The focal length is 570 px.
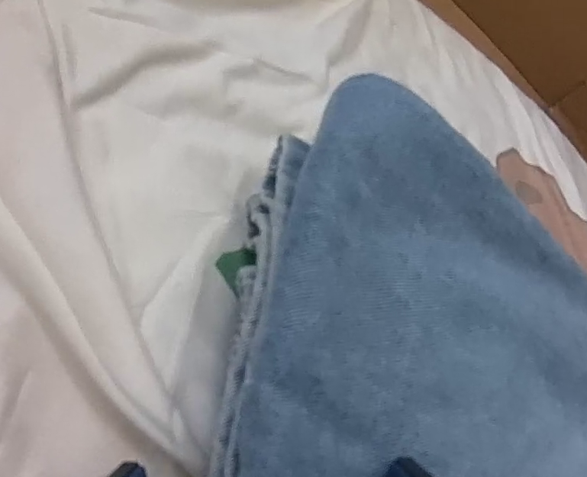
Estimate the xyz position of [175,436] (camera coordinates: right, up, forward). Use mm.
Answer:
(-35, -59, 159)

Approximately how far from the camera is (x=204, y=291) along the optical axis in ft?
0.626

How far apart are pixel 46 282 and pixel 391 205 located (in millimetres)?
105

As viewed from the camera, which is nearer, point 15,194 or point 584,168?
point 15,194

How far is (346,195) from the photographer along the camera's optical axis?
0.545ft

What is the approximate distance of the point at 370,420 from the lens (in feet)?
0.474

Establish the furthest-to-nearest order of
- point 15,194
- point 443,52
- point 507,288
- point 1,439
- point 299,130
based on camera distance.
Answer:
point 443,52 > point 299,130 > point 507,288 > point 15,194 > point 1,439

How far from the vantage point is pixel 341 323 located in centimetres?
14.9

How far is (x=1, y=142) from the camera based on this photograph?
0.162 meters

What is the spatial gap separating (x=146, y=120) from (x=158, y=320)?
78 millimetres

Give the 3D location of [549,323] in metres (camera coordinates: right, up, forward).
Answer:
(0.100, -0.030, 0.204)

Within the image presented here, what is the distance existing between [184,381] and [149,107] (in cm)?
10.4

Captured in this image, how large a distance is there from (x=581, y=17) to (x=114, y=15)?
1.464 feet

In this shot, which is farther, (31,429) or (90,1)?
(90,1)

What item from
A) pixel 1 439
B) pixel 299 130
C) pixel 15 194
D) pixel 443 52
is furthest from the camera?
pixel 443 52

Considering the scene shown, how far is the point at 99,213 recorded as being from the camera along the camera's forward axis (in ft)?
0.588

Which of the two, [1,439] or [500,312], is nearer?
[1,439]

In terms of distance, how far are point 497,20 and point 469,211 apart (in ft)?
1.301

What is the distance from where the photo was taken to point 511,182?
1.179 ft

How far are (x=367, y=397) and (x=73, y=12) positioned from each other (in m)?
0.177

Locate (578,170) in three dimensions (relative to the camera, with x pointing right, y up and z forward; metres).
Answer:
(0.246, 0.068, 0.449)

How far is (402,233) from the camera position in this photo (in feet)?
0.573

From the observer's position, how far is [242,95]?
0.238 metres
